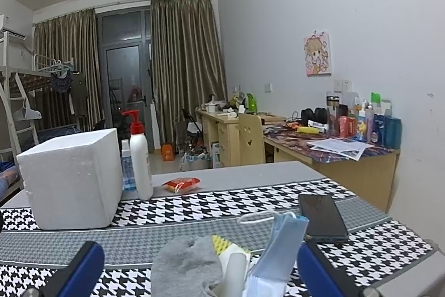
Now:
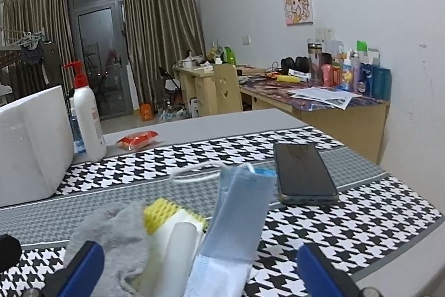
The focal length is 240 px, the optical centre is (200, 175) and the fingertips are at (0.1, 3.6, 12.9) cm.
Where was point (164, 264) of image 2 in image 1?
[225, 280]
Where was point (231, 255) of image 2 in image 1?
[274, 276]
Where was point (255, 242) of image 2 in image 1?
[291, 268]
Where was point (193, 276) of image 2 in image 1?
[248, 289]
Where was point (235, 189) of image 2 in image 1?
[284, 229]
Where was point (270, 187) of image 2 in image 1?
[306, 228]
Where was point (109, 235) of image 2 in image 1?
[190, 259]
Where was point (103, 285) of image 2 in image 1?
[191, 292]
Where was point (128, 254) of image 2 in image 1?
[205, 272]
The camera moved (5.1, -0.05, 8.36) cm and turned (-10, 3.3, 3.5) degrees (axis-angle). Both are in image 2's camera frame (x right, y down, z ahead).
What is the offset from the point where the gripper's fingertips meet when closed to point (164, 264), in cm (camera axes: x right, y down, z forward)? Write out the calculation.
Match in image 1: (225, 280)
Lens distortion: too large to triangulate
Depth ~ 19.7 cm
Right of the camera ~ -3.1 cm
Down from the camera ~ 7.7 cm
From the fingertips = (right, down, depth) - fingertips = (-3.1, 7.7, 19.7) - (0.1, 3.6, 12.9) = (-3.2, 4.1, 6.8) cm
Between the fingers? no
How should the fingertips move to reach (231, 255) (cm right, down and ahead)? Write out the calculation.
Match in image 1: (274, 276)
Lens distortion: too large to triangulate
Depth ~ 19.1 cm
Right of the camera ~ 2.6 cm
Down from the camera ~ 6.7 cm
From the fingertips = (right, down, depth) - fingertips = (2.6, 6.7, 19.1) - (0.1, 3.6, 12.9) = (2.5, 3.1, 6.2) cm
Between the fingers? no
